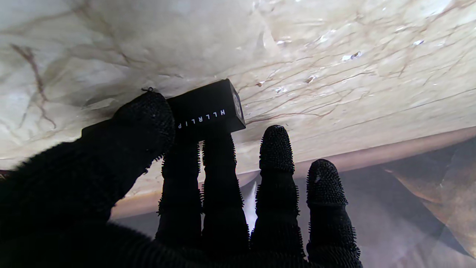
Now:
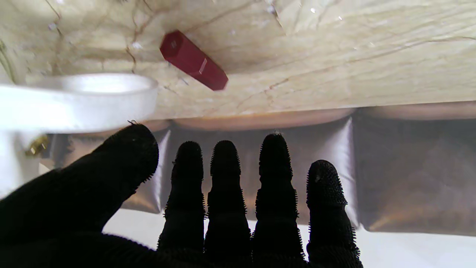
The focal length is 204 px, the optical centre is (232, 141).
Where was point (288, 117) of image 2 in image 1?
hidden
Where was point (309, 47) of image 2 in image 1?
hidden
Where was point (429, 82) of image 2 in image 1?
[302, 146]
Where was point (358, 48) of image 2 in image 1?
hidden
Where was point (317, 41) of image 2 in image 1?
hidden
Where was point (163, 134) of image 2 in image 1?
hidden
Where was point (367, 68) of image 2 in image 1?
hidden
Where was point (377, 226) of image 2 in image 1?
out of view
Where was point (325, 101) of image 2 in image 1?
hidden
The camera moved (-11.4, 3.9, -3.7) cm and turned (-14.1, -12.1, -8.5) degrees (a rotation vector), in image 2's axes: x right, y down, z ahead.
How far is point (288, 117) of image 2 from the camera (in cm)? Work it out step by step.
In image 1: hidden, so can't triangulate
Estimated depth ≈ 41.4 cm
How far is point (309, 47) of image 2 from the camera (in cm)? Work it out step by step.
In image 1: hidden, so can't triangulate
Estimated depth ≈ 17.8 cm
